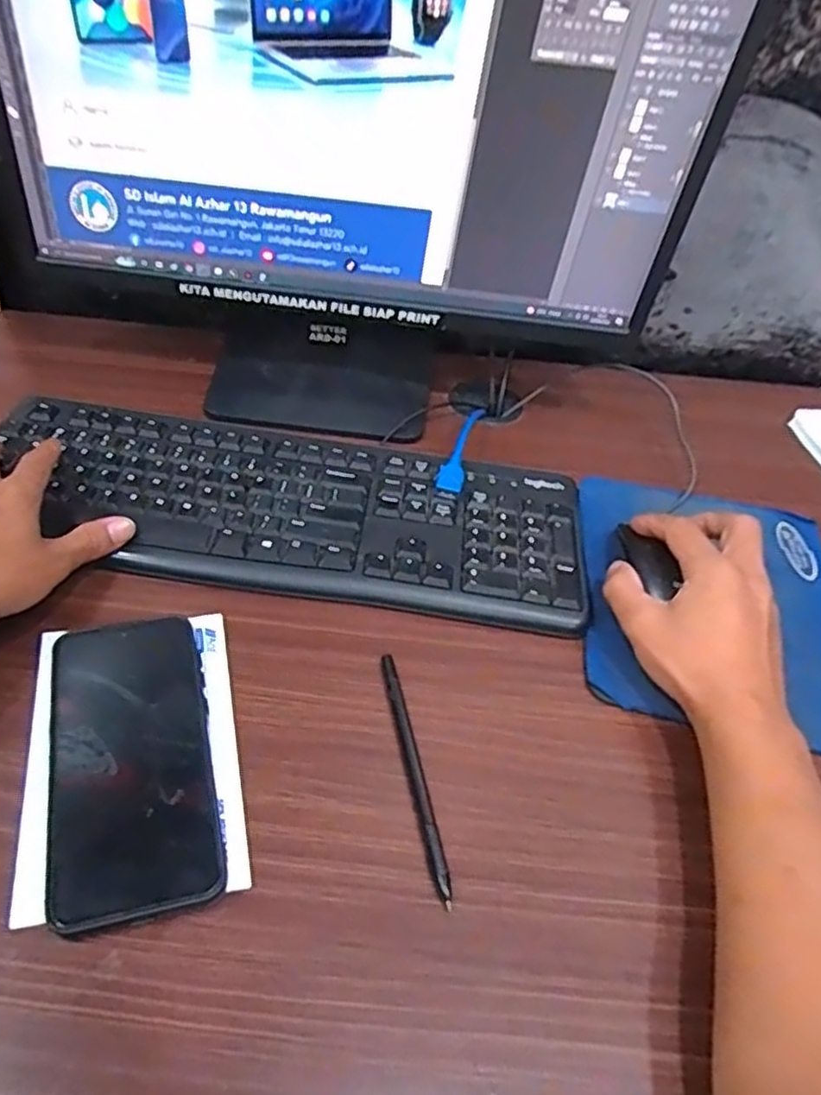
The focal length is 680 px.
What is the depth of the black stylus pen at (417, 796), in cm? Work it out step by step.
Edges: (383, 655), (448, 909)
Actual size across the line of sight ≈ 14.0 cm
Size in the image = √((448 − 383)² + (909 − 655)²) = 262 px
Distance = focal length × actual size / size in the image = 680 × 14.0 / 262 = 36.3 cm
